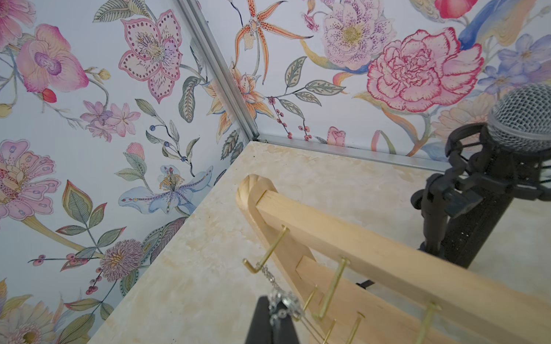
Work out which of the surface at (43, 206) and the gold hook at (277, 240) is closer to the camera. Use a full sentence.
Of the surface at (43, 206) and the gold hook at (277, 240), the one in front from the camera's view is the gold hook at (277, 240).
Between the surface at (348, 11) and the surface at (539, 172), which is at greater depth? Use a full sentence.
Comparing how far the surface at (348, 11) and the surface at (539, 172) are from the camera, the farther is the surface at (348, 11).
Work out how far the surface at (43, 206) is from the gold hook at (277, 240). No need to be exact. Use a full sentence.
The vector from the surface at (43, 206) to the gold hook at (277, 240) has a length of 49 centimeters.
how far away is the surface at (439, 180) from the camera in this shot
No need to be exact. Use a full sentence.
In this image, the depth of the surface at (439, 180) is roughly 21 centimeters.
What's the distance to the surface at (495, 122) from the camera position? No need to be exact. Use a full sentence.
The scene depth at the surface at (495, 122) is 21 centimeters.
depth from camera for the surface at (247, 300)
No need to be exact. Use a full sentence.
Seen from the camera, the surface at (247, 300) lies at a depth of 41 centimeters.
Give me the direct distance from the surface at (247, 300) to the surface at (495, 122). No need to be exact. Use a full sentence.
The surface at (247, 300) and the surface at (495, 122) are 39 centimeters apart.
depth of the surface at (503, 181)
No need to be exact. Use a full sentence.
The estimated depth of the surface at (503, 181) from the camera is 20 centimeters.
